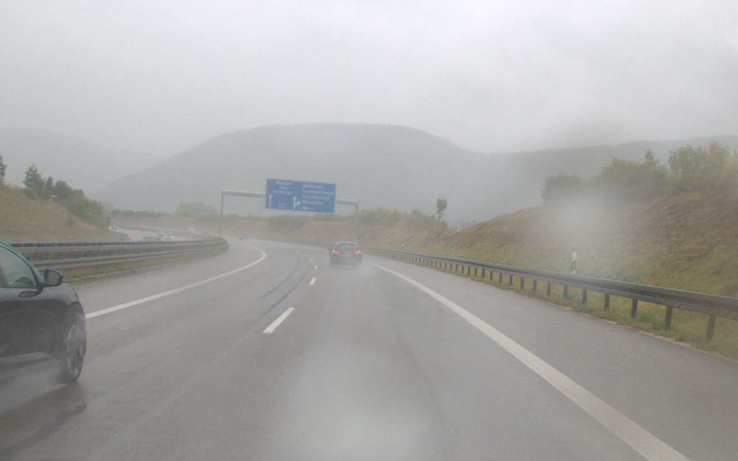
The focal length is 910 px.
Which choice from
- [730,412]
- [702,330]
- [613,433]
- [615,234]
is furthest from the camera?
[615,234]

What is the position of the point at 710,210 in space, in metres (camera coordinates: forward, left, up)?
(32.30, -12.21, 0.67)

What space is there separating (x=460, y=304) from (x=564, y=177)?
1562 inches

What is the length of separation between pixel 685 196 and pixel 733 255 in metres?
13.6

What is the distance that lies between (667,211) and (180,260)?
33.2 meters

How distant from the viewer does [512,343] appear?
1371cm

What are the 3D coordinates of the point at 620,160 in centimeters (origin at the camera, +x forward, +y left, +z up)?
(4727, -1310, 348)

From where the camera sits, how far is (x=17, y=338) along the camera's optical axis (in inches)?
318

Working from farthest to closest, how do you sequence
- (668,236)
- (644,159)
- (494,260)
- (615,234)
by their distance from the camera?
1. (494,260)
2. (644,159)
3. (615,234)
4. (668,236)

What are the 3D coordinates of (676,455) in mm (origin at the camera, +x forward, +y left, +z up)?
(6512, -2218, -1549)

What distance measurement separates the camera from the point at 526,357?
11960mm

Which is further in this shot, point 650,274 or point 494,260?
point 494,260

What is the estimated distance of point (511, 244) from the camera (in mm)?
56149

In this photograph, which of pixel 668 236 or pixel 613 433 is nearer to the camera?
pixel 613 433

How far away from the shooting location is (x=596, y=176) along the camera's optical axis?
171 ft

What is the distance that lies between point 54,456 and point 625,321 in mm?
13358

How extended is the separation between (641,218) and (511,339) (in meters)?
26.2

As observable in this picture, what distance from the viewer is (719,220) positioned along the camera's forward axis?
30194 millimetres

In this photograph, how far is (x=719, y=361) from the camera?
38.2 ft

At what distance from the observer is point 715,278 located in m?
24.2

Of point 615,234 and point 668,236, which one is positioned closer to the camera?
point 668,236

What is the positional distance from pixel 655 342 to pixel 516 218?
53649 millimetres

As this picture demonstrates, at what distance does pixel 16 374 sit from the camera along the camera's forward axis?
780 centimetres
